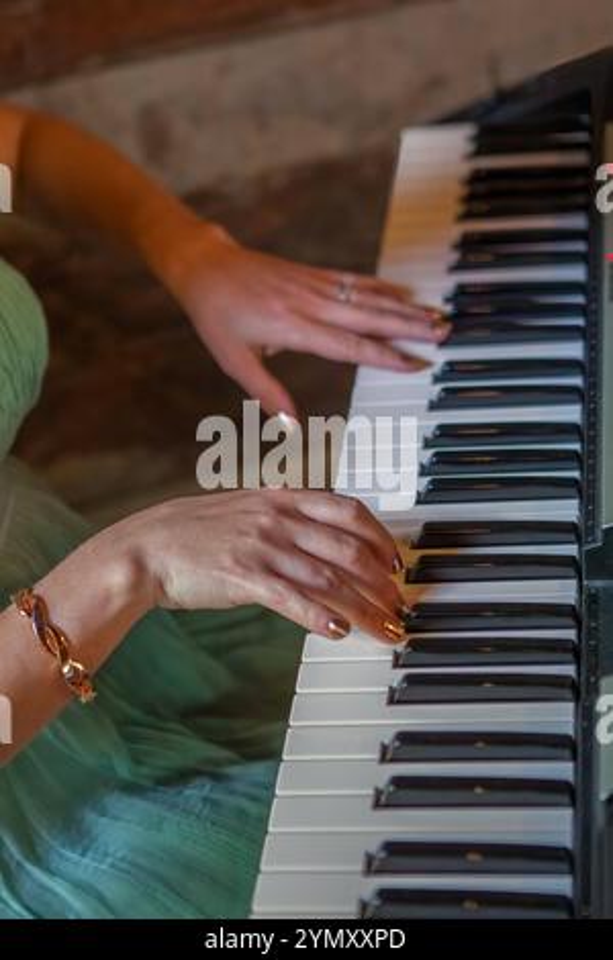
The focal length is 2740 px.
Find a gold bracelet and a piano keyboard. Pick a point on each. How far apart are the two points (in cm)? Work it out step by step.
Gold bracelet: at (56, 644), depth ≈ 135.5 cm
Piano keyboard: at (475, 556), depth ≈ 140.9 cm
Offset in the image plane ≈ 21.5 cm
Depth offset = 140.9 - 135.5 = 5.4 cm
Straight-line distance = √(offset in the image plane² + depth offset²) = √(21.5² + 5.4²) = 22.2 cm
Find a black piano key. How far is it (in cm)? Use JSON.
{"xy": [462, 905], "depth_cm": 123.9}
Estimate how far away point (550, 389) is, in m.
1.52
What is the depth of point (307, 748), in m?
1.32
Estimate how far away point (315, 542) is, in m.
1.36
